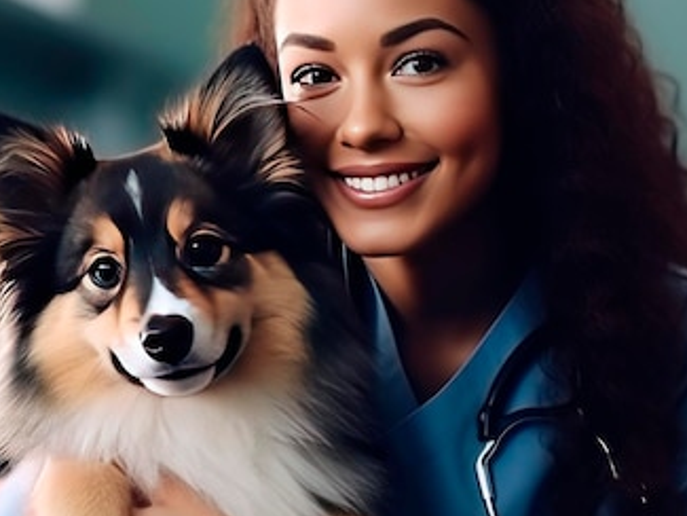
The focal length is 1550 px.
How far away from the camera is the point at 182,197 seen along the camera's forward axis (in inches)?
31.6

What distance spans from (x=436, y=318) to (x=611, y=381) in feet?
0.44

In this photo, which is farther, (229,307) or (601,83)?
(601,83)

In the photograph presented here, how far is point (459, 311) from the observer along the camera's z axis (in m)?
1.01

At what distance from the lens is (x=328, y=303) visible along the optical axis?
2.76 ft

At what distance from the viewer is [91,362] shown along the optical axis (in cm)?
81

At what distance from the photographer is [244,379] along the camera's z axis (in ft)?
2.74

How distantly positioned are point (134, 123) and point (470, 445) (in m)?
3.20

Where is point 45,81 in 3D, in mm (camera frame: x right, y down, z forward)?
(-721, -427, 3725)

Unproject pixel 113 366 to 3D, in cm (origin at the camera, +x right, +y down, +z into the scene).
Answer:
(-12, 6, 79)

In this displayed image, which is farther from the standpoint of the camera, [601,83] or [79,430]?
[601,83]

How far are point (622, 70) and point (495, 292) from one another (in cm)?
18

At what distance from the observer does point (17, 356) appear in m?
0.83

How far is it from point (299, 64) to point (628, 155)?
27cm

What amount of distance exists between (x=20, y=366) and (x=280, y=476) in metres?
0.15

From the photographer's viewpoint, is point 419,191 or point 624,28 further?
point 624,28

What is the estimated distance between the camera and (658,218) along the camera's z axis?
3.38 ft

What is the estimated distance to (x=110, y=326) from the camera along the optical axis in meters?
0.78

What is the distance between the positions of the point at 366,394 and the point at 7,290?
0.68 ft

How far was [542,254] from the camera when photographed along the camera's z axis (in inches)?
39.0

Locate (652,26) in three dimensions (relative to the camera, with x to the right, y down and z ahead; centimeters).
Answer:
(78, -59, 395)
